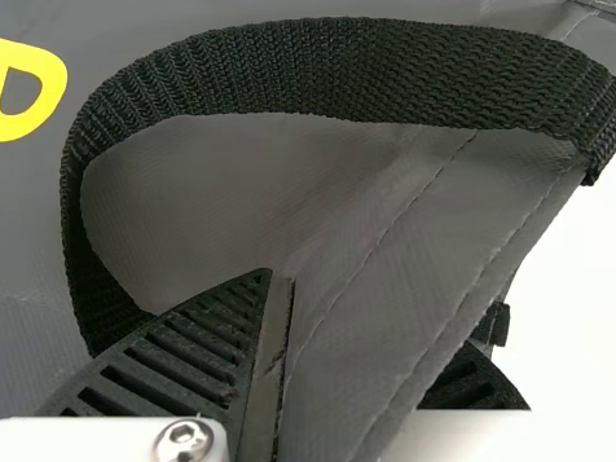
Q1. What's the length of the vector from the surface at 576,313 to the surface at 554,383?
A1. 6.2 centimeters.

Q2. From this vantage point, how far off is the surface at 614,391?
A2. 39.3 centimeters.

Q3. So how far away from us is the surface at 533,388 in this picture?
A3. 37.6 centimeters.

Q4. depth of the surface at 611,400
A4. 39.0 centimeters.

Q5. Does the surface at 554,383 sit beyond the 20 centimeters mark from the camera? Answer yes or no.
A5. Yes.

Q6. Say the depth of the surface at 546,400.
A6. 37.7 centimeters.

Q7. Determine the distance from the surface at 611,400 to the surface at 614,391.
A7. 0.8 centimeters.

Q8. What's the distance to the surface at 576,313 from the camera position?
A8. 40.1 centimeters.

